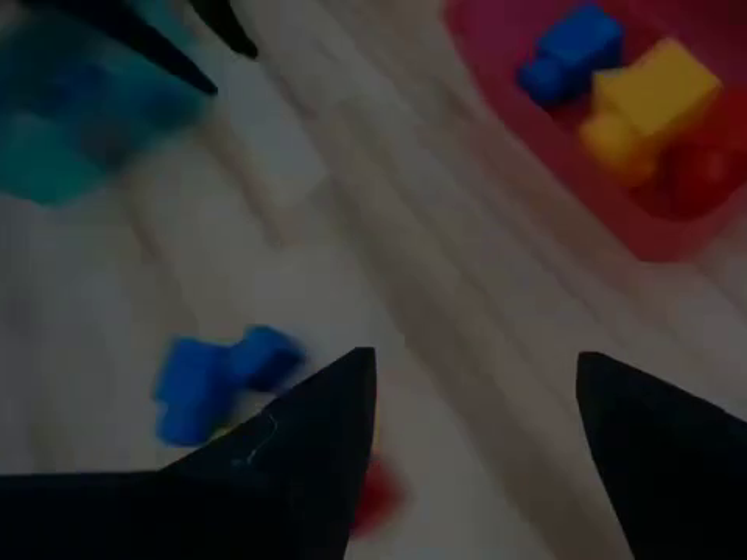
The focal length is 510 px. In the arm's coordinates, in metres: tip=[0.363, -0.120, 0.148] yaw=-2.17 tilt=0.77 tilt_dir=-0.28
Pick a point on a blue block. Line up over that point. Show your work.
Blue block: at (213, 378)
Where the gripper would land: (548, 428)
Offset right in the picture ≈ -0.178 m
Offset up in the picture ≈ 0.027 m
Picture right, in the arm's axes = (cos(yaw), sin(yaw)) = (cos(-2.17), sin(-2.17)) = (-0.564, -0.826)
Picture up, in the arm's axes = (-sin(yaw), cos(yaw)) = (0.826, -0.564)
Move = offset right × picture right + offset up × picture up = -0.178 × (-0.564, -0.826) + 0.027 × (0.826, -0.564) = (0.123, 0.132) m
Target = tip + move = (0.363, -0.120) + (0.123, 0.132) = (0.486, 0.012) m
Distance to move = √(0.123² + 0.132²) = 0.180 m
Lined up before moving (within 0.02 m)? 0.180 ≥ 0.02, so no
